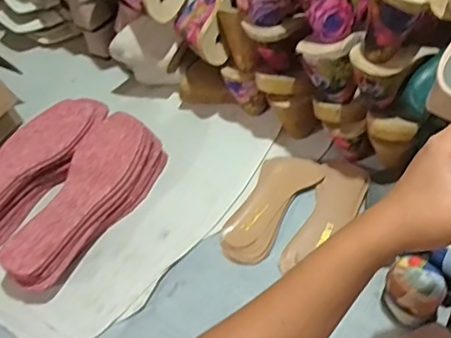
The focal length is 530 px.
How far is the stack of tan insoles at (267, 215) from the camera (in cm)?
69.4
